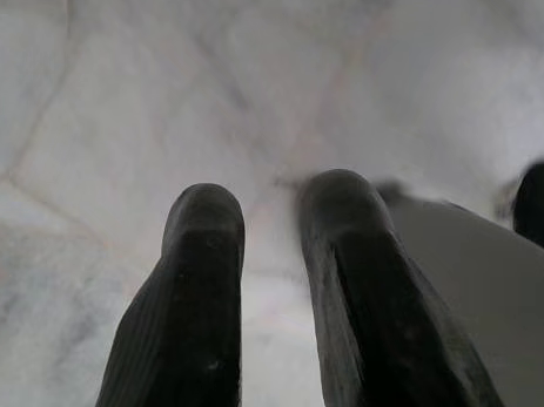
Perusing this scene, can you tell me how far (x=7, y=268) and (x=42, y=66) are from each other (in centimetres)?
28.6

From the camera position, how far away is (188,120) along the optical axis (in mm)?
609

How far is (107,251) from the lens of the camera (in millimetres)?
640

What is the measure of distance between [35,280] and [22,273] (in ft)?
0.069

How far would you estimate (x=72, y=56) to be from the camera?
1.961 ft

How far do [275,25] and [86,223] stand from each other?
36.3cm

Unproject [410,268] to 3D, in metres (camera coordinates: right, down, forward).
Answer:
(0.020, 0.009, 0.069)

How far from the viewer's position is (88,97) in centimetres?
60.6

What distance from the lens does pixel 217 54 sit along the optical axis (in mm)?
594

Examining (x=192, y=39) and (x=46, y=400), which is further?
(x=46, y=400)

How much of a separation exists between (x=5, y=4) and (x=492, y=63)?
0.630 meters

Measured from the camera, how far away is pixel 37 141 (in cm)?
61.6

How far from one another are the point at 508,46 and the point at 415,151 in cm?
16.9

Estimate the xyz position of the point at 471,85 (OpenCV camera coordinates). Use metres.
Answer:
(0.247, -0.148, 0.599)

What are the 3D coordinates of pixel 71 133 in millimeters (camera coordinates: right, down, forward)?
(-269, -94, 614)

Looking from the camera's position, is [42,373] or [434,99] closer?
[434,99]

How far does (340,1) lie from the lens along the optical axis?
1.909 ft

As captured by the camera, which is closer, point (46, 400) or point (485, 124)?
point (485, 124)

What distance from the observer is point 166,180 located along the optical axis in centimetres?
62.2

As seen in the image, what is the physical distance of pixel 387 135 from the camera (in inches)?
23.95

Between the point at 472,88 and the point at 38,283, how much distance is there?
634mm
